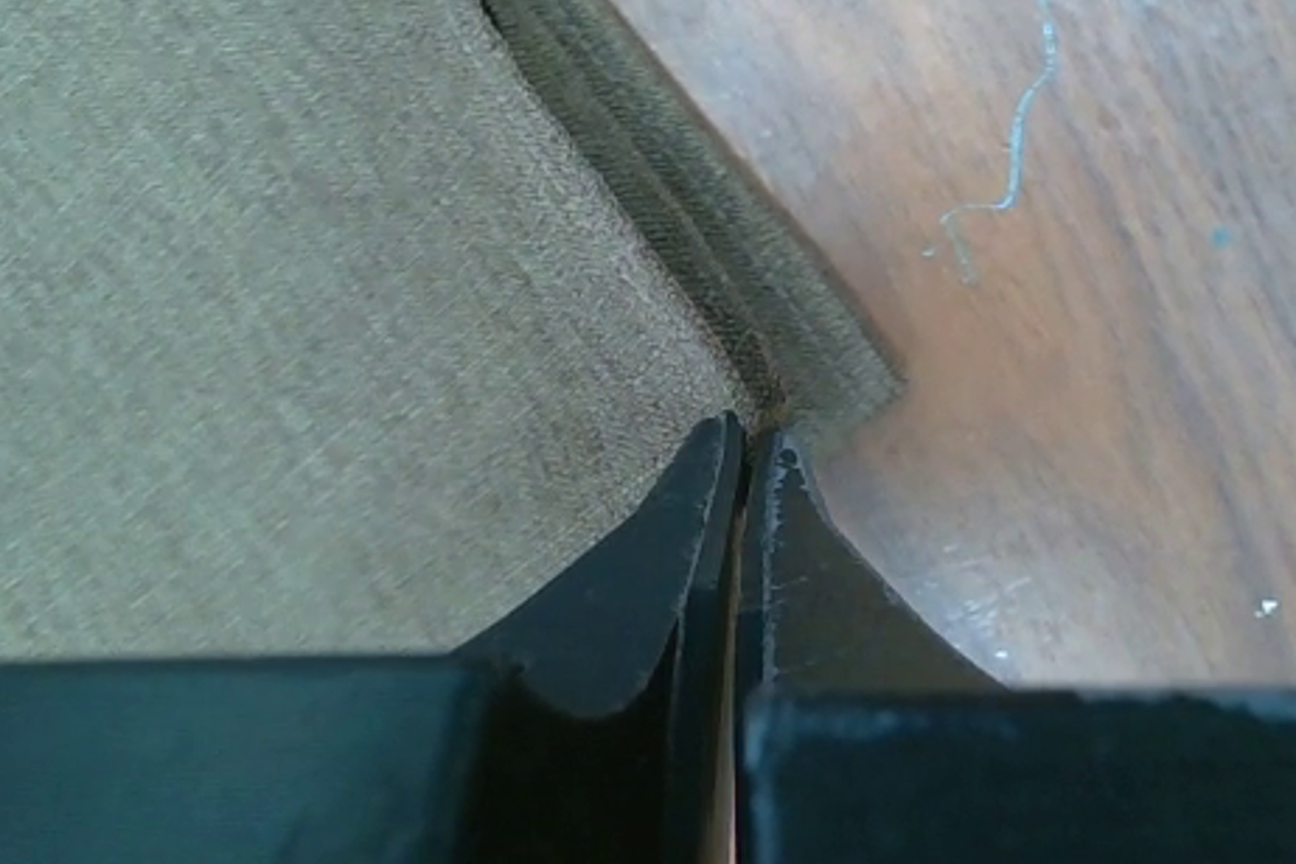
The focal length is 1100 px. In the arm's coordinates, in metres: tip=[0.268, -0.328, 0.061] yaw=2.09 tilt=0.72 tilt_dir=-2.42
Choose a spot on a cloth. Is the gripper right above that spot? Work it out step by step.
Cloth: at (298, 340)
Where the gripper would land: (802, 384)
Offset right in the picture ≈ -0.087 m
Offset up in the picture ≈ 0.006 m
Picture right, in the arm's axes = (cos(yaw), sin(yaw)) = (cos(2.09), sin(2.09)) = (-0.496, 0.868)
Picture up, in the arm's axes = (-sin(yaw), cos(yaw)) = (-0.868, -0.496)
Move = offset right × picture right + offset up × picture up = -0.087 × (-0.496, 0.868) + 0.006 × (-0.868, -0.496) = (0.038, -0.078) m
Target = tip + move = (0.268, -0.328) + (0.038, -0.078) = (0.306, -0.406) m
Distance to move = √(0.038² + (-0.078)²) = 0.087 m
Lined up (within 0.02 m)? 0.087 ≥ 0.02, so no
